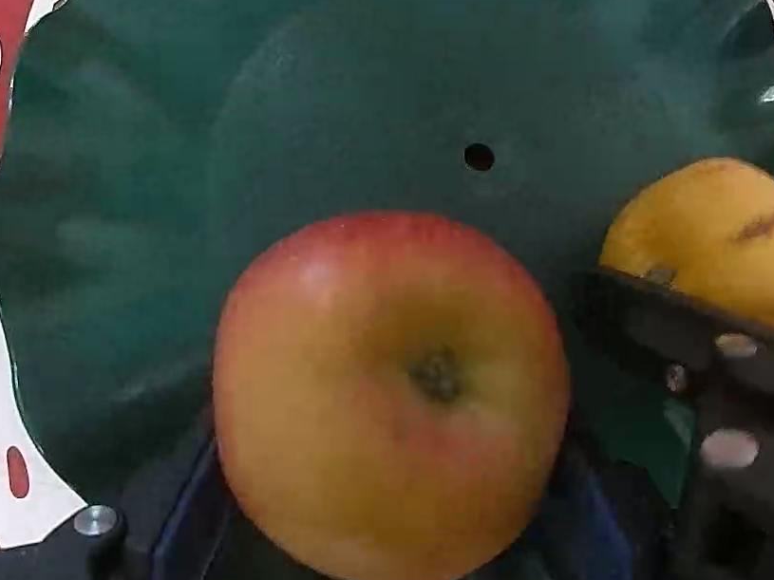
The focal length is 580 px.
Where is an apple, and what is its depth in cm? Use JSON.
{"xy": [391, 372], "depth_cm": 8.0}
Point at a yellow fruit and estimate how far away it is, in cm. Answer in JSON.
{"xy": [713, 231], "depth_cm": 10.6}
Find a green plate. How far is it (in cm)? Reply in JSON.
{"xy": [366, 17], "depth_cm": 15.3}
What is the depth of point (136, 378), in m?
0.116
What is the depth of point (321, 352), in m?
0.080
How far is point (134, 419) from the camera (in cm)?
11.2
